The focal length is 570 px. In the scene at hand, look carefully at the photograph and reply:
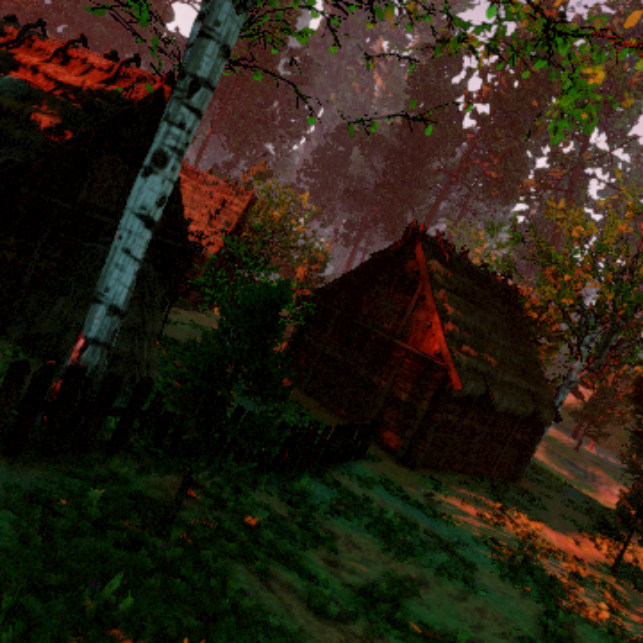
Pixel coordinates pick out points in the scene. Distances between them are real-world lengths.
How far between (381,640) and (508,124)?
70989mm

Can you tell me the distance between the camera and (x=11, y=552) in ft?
18.4

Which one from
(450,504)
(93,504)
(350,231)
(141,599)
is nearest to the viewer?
(141,599)

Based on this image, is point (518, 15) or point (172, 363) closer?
point (172, 363)

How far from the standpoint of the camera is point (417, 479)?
18.5 meters

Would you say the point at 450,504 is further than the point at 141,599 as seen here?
Yes

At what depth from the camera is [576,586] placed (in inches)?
592

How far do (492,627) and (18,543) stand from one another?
8.80 meters

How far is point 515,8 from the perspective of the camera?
7974 millimetres

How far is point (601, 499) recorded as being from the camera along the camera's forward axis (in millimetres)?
40823

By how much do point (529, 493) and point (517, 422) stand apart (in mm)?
3181

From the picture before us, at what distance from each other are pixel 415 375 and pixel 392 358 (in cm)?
133

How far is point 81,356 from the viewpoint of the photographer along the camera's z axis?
8617 mm

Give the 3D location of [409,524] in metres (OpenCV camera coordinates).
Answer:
(2.17, 5.04, 14.04)

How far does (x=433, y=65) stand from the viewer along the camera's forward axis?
7316cm

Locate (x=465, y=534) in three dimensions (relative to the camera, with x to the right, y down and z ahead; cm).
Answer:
(385, 577, 1531)

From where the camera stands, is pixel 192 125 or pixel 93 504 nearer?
pixel 93 504

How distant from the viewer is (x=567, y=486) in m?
30.1

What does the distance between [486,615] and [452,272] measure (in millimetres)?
14047

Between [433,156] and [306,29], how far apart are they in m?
62.0

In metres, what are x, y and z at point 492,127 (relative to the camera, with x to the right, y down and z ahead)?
(19.90, -22.57, 68.39)

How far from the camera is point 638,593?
17.1 m

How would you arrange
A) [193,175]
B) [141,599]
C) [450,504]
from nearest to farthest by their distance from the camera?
[141,599] < [450,504] < [193,175]
